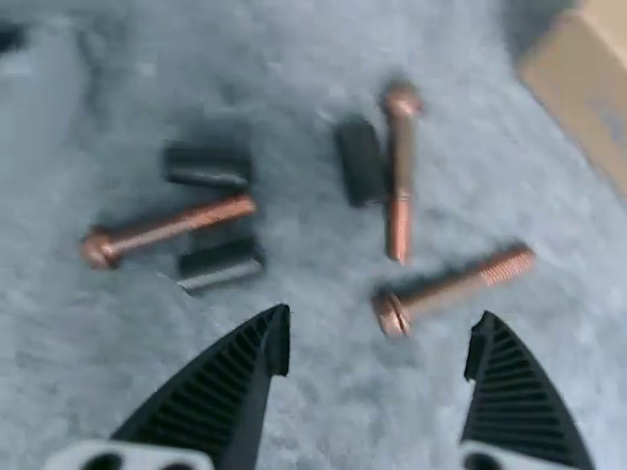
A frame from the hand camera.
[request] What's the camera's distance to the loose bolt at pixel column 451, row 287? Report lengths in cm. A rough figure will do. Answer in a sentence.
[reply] Relative to the camera, the loose bolt at pixel column 451, row 287 sits at a depth of 19 cm.
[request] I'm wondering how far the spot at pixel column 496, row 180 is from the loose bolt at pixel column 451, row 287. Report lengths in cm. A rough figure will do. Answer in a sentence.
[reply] distance from the loose bolt at pixel column 451, row 287 to the spot at pixel column 496, row 180 is roughly 5 cm
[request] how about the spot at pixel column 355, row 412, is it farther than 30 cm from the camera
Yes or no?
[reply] no
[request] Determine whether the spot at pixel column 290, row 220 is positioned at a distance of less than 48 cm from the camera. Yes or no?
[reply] yes
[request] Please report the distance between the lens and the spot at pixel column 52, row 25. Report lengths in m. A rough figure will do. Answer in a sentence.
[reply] From the lens, the spot at pixel column 52, row 25 is about 0.20 m away.
